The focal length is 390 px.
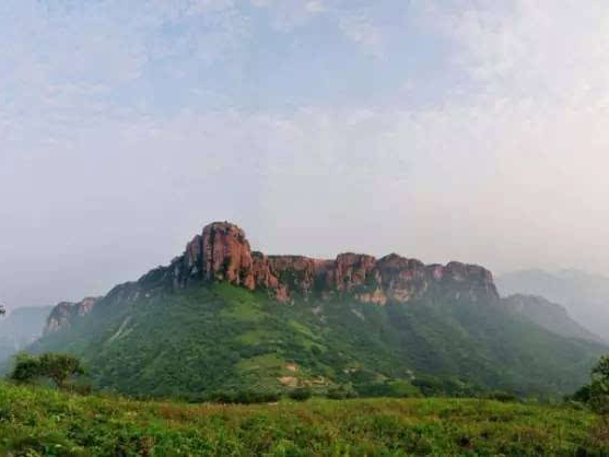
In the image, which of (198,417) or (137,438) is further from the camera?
(198,417)

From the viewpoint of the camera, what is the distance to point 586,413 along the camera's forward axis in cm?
2246

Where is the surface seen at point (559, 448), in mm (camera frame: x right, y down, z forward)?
(9633, 8360, 15039)

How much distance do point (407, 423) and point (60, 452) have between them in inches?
531

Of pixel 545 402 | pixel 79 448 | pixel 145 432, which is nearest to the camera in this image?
pixel 79 448

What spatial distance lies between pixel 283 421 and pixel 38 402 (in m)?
9.73

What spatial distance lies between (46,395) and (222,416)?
7487 millimetres

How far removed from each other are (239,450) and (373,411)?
9.92 m

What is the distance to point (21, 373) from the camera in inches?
1940

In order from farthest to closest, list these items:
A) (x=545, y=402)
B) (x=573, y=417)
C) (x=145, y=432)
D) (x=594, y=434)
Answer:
(x=545, y=402)
(x=573, y=417)
(x=594, y=434)
(x=145, y=432)

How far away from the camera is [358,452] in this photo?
1342 centimetres

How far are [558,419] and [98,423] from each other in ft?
71.5

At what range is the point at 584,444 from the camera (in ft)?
51.8

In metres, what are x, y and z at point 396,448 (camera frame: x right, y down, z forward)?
(3.40, 8.22, 14.62)

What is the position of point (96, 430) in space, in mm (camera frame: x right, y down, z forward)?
(-6833, 6635, 12615)

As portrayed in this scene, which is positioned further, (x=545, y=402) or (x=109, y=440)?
(x=545, y=402)

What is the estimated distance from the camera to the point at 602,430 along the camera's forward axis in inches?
639

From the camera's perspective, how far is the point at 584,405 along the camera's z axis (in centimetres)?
2428

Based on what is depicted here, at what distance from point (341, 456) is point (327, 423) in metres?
3.82

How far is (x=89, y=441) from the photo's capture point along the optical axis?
38.7 ft

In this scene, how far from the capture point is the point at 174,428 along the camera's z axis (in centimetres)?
1430

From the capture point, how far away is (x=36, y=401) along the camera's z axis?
14.3 meters

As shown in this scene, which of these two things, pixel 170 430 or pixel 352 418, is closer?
pixel 170 430
